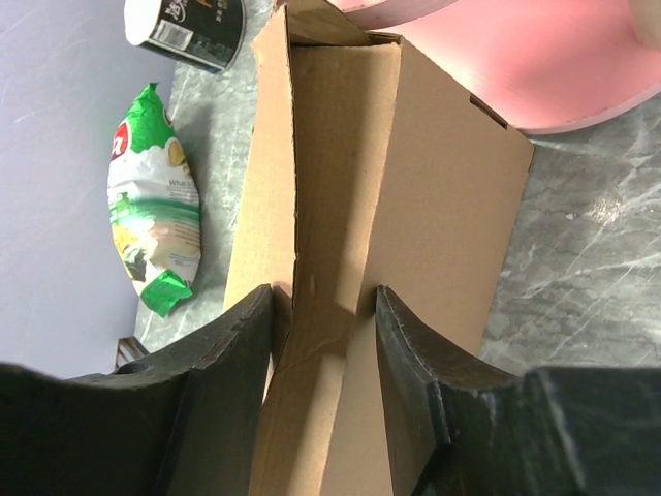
Is pixel column 202, row 410 at less than 100 millimetres from the camera?
Answer:
yes
Is the camera closer to pixel column 186, row 426 than to pixel column 230, row 321?
Answer:
yes
Check whether pixel column 316, row 162 lies at a greater depth than pixel column 545, row 58.
Answer:
no
So is pixel column 40, row 286 further from the camera than 1000 millimetres, would you say?
Answer:
no
Can you tell if pixel column 348, row 151 is more than 70 millimetres away from the camera?
Answer:
yes
What distance separates pixel column 186, row 426 from pixel column 40, row 286? No need to be exact.
Answer:
Straight-line distance, pixel column 186, row 426 to pixel column 40, row 286: 672 millimetres.
